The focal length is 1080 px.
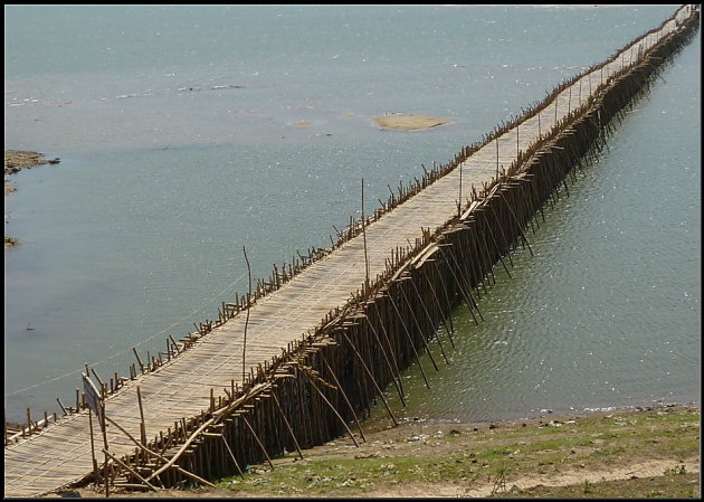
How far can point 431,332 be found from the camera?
95.8 feet

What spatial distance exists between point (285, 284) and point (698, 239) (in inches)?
627

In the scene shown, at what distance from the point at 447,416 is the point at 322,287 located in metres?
4.65

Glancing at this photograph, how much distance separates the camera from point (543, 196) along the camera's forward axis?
135 ft

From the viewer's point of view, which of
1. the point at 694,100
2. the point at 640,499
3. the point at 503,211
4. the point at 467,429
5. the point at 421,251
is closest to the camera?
the point at 640,499

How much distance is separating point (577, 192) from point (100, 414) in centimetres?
2997

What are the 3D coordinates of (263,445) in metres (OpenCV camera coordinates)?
(-1.68, 3.68, 20.41)

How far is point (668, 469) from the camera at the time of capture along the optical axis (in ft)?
59.0

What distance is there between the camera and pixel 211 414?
1927 centimetres

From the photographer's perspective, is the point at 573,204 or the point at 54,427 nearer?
the point at 54,427

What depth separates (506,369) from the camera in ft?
87.5

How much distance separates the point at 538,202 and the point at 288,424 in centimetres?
2099

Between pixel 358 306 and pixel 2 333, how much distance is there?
12659 mm

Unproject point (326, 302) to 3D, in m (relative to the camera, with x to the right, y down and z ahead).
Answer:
(-0.60, 1.22, 25.69)

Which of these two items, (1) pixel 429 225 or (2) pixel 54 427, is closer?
(2) pixel 54 427

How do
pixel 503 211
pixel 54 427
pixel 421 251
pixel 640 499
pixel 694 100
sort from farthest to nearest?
pixel 694 100 > pixel 503 211 > pixel 421 251 > pixel 54 427 > pixel 640 499

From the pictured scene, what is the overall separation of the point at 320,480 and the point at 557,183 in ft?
89.9

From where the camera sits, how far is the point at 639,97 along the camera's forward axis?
6431 centimetres

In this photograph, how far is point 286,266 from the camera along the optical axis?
3453 cm

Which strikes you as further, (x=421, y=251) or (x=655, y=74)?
(x=655, y=74)

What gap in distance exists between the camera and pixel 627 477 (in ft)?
58.0

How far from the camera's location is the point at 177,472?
1803cm

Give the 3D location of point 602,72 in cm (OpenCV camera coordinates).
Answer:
(1463, -1043, 6294)
